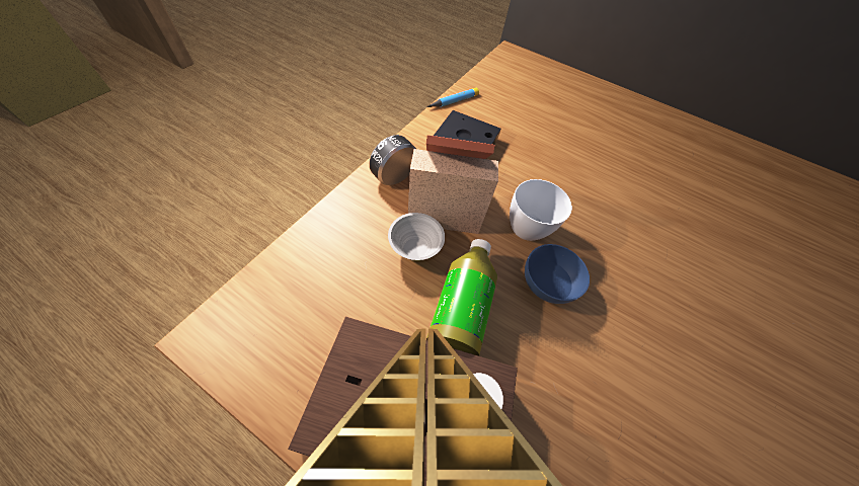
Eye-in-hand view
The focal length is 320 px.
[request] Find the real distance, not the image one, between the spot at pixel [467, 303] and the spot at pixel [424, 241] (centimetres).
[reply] 15
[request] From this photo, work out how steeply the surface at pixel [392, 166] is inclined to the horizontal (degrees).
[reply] 90
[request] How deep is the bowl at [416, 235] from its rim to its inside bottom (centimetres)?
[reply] 4
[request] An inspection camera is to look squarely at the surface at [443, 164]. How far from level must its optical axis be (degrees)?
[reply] 90
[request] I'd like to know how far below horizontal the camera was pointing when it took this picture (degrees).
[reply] 57
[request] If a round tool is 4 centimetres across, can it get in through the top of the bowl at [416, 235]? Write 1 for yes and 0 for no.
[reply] 1
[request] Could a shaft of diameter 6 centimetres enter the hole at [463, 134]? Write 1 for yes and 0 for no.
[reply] 0
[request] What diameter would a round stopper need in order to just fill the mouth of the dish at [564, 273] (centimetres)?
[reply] 9
